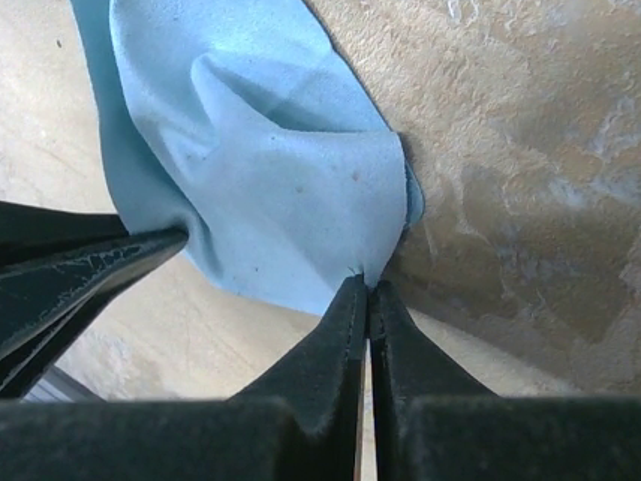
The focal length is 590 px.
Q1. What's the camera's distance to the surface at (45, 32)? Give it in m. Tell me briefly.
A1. Around 0.214 metres.

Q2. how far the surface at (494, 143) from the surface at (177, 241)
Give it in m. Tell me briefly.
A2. Roughly 0.115 metres in a straight line.

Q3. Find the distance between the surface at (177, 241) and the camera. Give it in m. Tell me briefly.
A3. Somewhere near 0.192 metres.

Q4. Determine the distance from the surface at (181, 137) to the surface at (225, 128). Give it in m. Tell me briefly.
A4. Straight line: 0.020 metres.

